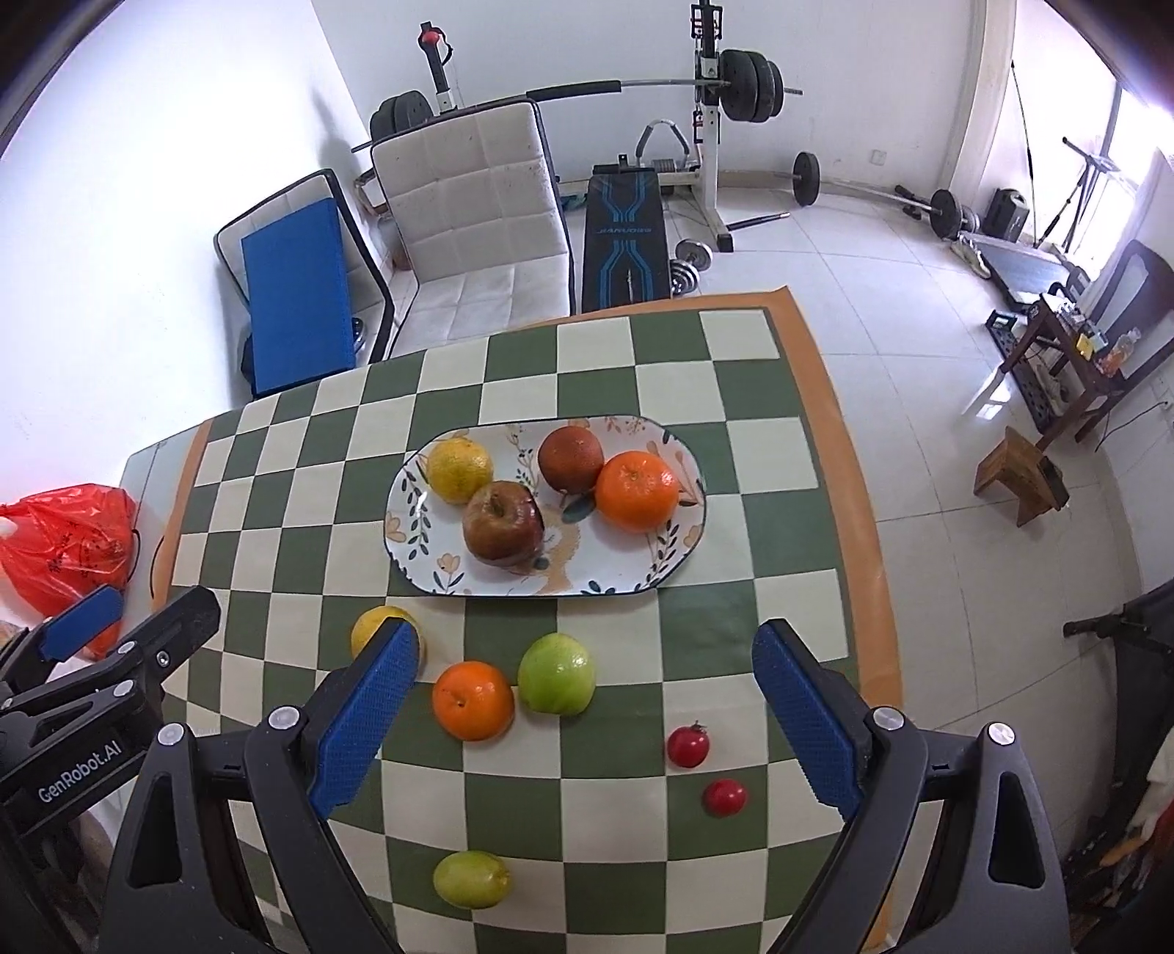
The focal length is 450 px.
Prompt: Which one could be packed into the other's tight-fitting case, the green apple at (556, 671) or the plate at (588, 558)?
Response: the green apple

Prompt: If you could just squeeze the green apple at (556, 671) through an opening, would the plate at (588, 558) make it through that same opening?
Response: no

